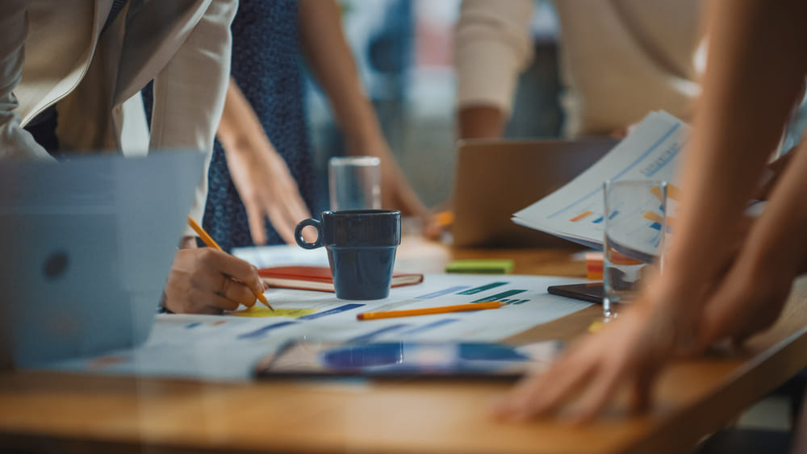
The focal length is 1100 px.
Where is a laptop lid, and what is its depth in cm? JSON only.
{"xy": [513, 185], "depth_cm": 159.0}
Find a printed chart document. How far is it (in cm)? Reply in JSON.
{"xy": [332, 322], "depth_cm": 101.1}
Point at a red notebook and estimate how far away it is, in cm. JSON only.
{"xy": [319, 277], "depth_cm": 123.9}
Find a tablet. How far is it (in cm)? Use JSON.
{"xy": [405, 359], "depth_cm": 86.6}
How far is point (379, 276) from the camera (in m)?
1.131
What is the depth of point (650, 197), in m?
1.059
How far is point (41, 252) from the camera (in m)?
0.867
